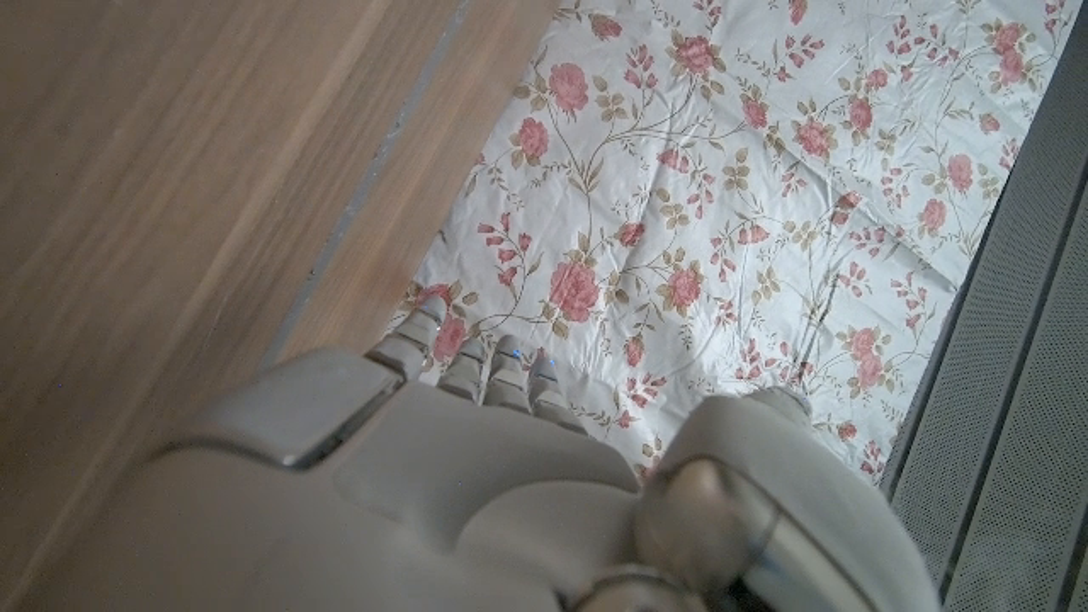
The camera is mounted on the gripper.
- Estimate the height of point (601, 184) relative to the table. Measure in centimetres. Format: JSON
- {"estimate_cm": 16.8}
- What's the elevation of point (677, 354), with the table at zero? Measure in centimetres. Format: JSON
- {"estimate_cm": 39.2}
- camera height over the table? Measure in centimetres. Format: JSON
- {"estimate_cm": 10.8}
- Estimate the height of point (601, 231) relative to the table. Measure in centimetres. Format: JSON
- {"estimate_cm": 20.0}
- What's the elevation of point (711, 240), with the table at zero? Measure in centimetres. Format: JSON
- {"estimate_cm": 36.6}
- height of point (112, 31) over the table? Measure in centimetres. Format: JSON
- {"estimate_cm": 0.0}
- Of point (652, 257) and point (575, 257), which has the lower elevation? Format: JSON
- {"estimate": "point (575, 257)"}
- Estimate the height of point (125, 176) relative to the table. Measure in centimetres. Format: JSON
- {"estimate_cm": 0.0}
